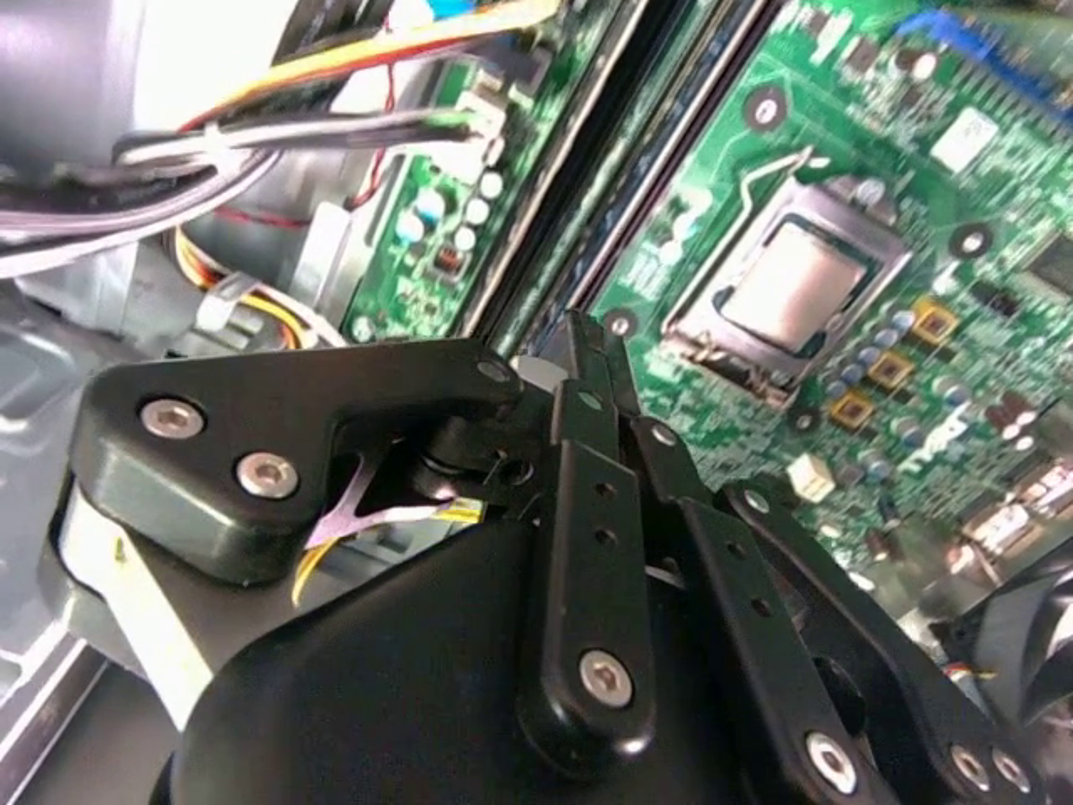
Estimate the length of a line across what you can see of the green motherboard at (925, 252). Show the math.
Actual size: about 13.6 cm
Edge pixels: (779, 477), (1026, 98)
Size in pixels = sqrt((1026 - 779)^2 + (477 - 98)^2) = 452 px
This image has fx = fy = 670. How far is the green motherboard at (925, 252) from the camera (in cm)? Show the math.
Distance from the camera = focal length * actual size / size in pixels = 670 * 13.6 / 452 = 20.2 cm
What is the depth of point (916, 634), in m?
0.243
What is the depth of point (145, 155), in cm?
13.9
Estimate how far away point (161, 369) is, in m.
0.081
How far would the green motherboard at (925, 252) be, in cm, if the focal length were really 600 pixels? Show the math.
Distance from the camera = focal length * actual size / size in pixels = 600 * 13.6 / 452 = 18.1 cm
